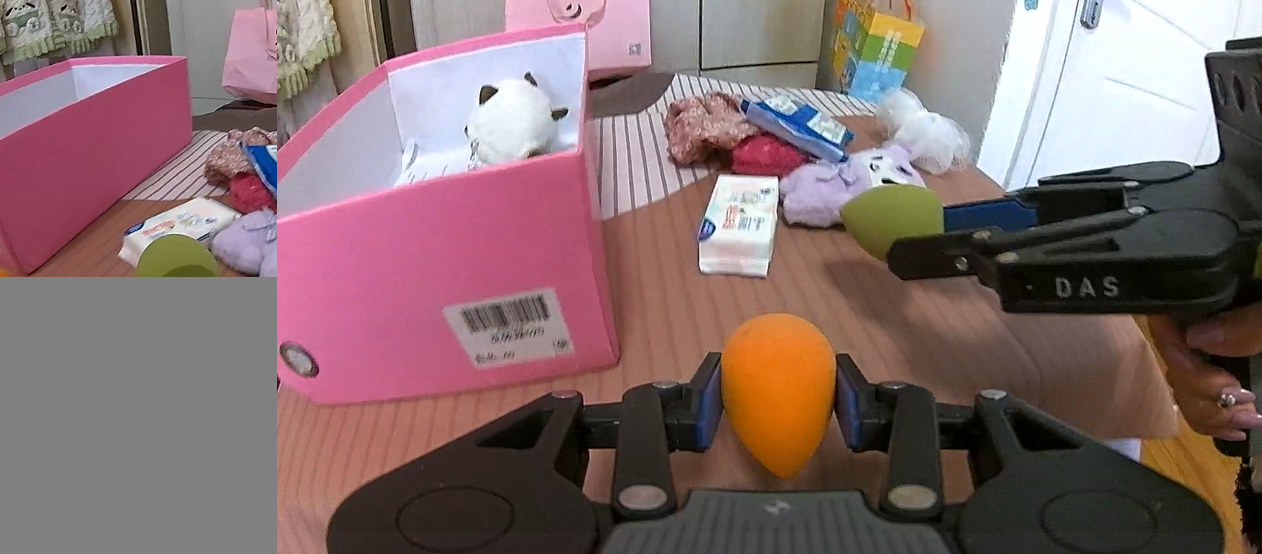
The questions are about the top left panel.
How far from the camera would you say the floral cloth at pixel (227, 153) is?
32.3 centimetres
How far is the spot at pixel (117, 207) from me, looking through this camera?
33.4 centimetres
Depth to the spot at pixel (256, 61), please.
93.3 centimetres
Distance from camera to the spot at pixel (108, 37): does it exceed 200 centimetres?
no
